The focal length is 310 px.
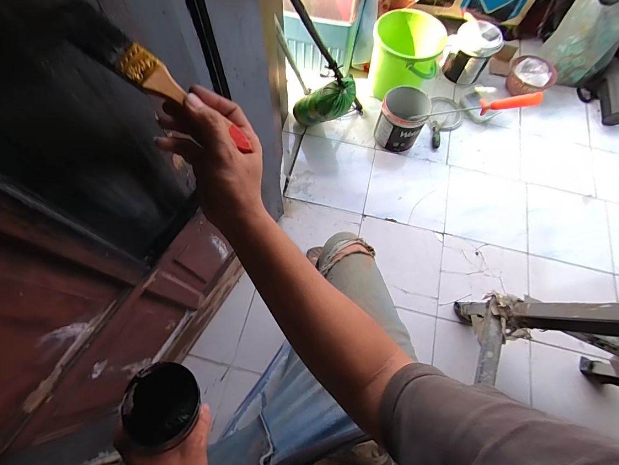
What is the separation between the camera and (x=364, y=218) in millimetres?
1102

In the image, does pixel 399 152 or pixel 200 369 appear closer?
pixel 200 369

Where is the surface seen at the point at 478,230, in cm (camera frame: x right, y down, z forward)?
(69.6, -0.8, 126.0)

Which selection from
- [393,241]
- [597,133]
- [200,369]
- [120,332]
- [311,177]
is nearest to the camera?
[120,332]

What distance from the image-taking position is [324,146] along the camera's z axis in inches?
49.56

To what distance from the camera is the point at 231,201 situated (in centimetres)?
27.6

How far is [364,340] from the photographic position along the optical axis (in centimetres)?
29.4

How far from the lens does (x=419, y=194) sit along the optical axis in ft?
3.747

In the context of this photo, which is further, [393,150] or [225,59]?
[393,150]

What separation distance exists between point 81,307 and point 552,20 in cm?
211.4

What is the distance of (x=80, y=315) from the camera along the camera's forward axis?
436 mm

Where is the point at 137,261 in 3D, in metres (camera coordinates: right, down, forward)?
(-0.276, 0.046, 0.491)

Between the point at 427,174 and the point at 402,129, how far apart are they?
200 millimetres

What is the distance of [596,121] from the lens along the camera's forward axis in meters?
1.383

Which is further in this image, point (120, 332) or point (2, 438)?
point (120, 332)

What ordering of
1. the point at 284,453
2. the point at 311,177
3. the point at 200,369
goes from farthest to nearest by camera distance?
the point at 311,177
the point at 200,369
the point at 284,453

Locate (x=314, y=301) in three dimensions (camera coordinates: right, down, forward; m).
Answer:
(0.005, 0.067, 0.298)

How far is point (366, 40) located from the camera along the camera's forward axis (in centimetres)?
141.1

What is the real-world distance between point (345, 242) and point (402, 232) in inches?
21.91

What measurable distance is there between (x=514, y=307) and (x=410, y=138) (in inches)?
28.22

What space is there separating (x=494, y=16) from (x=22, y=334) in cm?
213.5

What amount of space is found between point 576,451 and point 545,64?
5.796 feet

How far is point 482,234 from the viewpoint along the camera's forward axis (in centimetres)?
125.2
